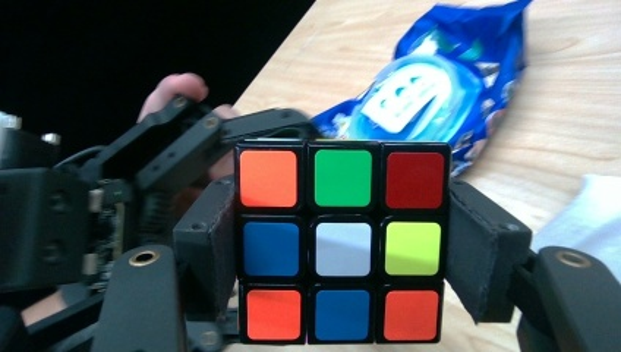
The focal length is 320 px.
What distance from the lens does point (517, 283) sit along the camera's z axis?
0.219ft

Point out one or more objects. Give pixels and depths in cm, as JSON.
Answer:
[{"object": "cube", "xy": [341, 242], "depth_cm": 8.7}]

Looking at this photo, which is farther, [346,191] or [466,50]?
[466,50]

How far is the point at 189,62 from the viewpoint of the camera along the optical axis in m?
0.864

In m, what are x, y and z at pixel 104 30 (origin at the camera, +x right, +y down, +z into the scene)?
(-0.471, -0.339, 0.727)

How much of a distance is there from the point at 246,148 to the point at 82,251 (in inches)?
3.64

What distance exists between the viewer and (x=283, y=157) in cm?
8.6

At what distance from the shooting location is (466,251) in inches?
3.09

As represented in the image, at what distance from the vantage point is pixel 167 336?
4.7 cm

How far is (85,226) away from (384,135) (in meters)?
0.206

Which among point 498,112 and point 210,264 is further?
point 498,112

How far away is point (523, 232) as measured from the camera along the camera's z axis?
6.6 centimetres

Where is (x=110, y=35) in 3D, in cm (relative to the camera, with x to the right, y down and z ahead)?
(-46.3, -32.9, 73.5)

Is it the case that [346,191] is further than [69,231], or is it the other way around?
[69,231]

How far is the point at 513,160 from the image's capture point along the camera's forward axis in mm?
212

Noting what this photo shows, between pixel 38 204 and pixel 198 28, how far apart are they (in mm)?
899

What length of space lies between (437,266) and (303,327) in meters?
0.041

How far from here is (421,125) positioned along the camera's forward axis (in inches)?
9.77
